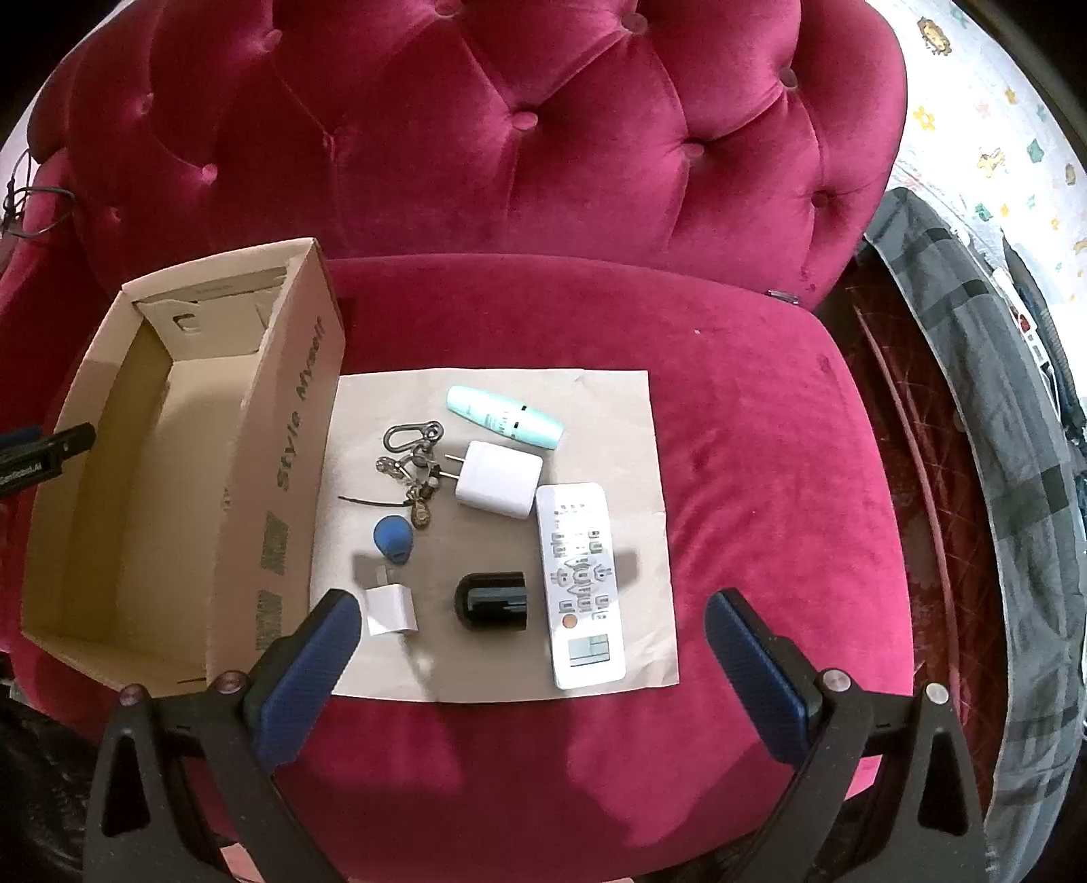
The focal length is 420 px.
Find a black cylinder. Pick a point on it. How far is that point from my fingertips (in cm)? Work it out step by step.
Where the fingertips would meet: at (540, 583), depth ≈ 12.9 cm
Black cylinder: at (488, 599), depth ≈ 23.8 cm
Ahead = object depth - fingertip depth = 23.8 - 12.9 = 10.9 cm
Right of the fingertips ≈ -3.0 cm
Down from the fingertips ≈ 4.1 cm
Total distance = √(ahead² + right² + down²) = √(10.9² + (-3.0)² + 4.1²) = 12.0 cm
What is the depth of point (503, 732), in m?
0.231
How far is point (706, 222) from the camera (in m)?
0.381
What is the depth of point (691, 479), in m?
0.316
